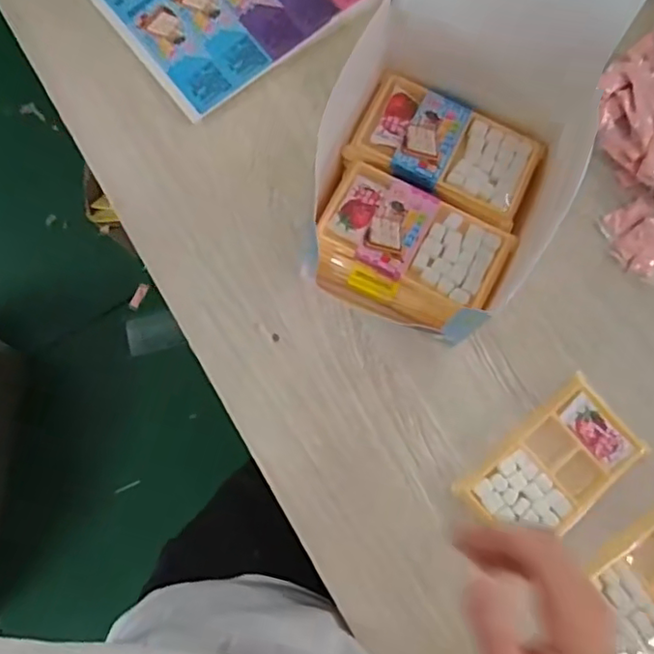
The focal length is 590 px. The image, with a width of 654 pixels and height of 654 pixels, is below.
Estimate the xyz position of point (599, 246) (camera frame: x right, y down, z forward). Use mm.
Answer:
(229, -67, 491)

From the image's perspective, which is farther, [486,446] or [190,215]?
[190,215]

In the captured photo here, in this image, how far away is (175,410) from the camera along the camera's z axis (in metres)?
1.157

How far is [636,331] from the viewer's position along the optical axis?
49.0 centimetres

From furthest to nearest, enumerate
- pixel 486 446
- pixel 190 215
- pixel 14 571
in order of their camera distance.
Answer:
pixel 14 571 > pixel 190 215 > pixel 486 446

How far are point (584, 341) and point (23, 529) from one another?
1022 mm

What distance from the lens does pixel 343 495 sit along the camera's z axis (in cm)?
46.4

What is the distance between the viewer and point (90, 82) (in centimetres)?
53.1

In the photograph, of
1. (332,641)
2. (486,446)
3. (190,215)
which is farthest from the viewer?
(190,215)

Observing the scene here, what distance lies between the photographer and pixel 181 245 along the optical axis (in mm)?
506

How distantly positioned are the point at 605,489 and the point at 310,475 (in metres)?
0.227

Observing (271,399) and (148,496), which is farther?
(148,496)

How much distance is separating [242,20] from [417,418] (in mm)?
390

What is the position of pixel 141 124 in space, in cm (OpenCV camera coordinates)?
(-16.4, -18.0, 52.4)

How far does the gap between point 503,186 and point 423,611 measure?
31.7 centimetres

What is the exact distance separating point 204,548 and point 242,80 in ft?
1.366

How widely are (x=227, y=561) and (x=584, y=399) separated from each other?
32.6 cm

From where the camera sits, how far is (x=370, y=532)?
1.493 feet

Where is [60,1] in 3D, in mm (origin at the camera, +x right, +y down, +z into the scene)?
(-246, -301, 545)

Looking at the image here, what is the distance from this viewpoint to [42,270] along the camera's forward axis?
1222mm

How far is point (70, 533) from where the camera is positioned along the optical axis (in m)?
1.085

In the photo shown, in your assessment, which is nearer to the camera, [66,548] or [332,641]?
[332,641]

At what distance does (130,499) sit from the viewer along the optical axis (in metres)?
1.116
